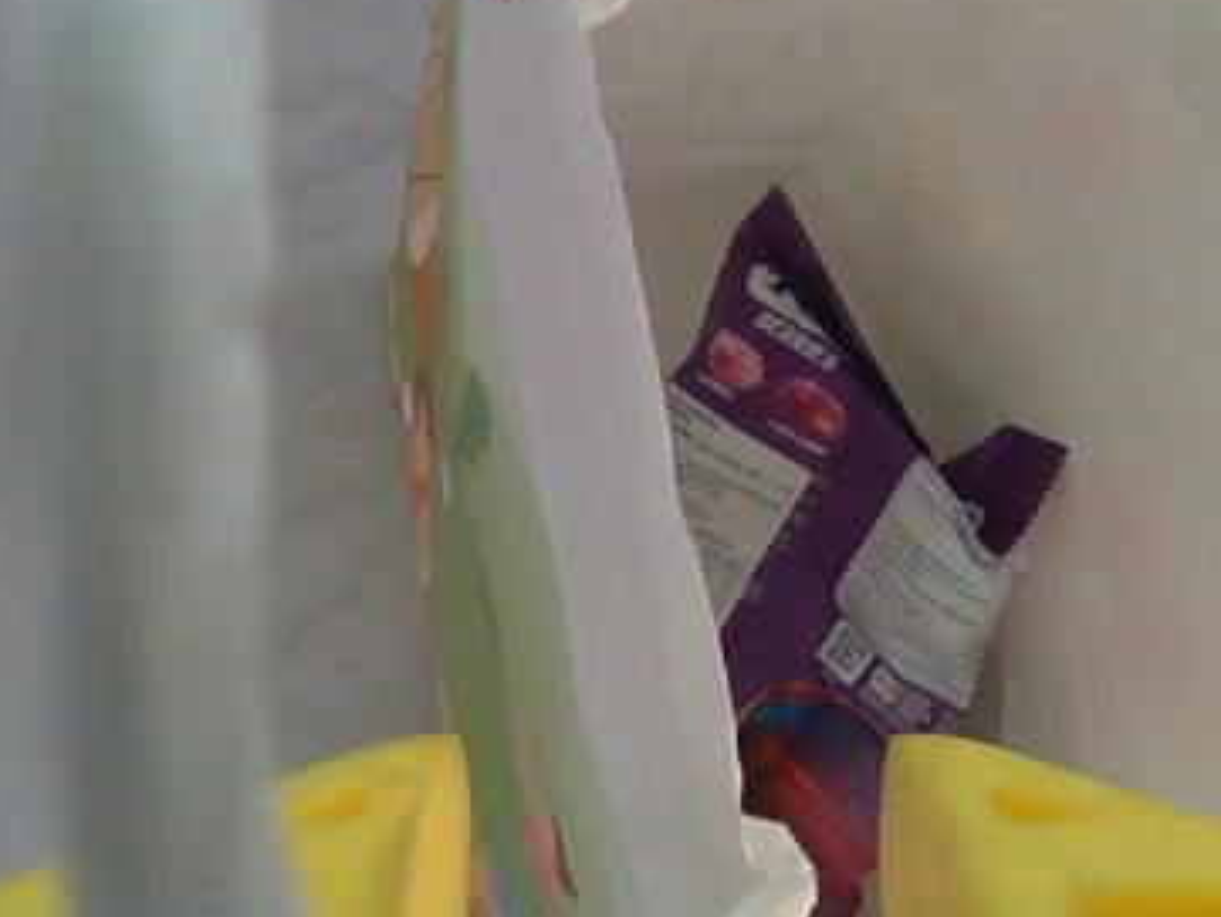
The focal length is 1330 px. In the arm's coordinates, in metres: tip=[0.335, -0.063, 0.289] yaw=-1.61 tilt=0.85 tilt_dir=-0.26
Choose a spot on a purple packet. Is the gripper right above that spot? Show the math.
Purple packet: at (857, 556)
Going straight down, the gripper lands at: (427, 812)
Error right in the image ≈ 0.095 m
Error up in the image ≈ 0.058 m
Image right, in the arm's axes = (cos(yaw), sin(yaw)) = (cos(-1.61), sin(-1.61)) = (-0.039, -0.999)
Image up, in the arm's axes = (-sin(yaw), cos(yaw)) = (0.999, -0.039)
Move = error right × image right + error up × image up = 0.095 × (-0.039, -0.999) + 0.058 × (0.999, -0.039) = (0.054, -0.097) m
New position = tip + move = (0.335, -0.063) + (0.054, -0.097) = (0.389, -0.160) m
Distance to move = √(0.054² + (-0.097)²) = 0.111 m
Lined up (within 0.02 m)? 0.111 ≥ 0.02, so no
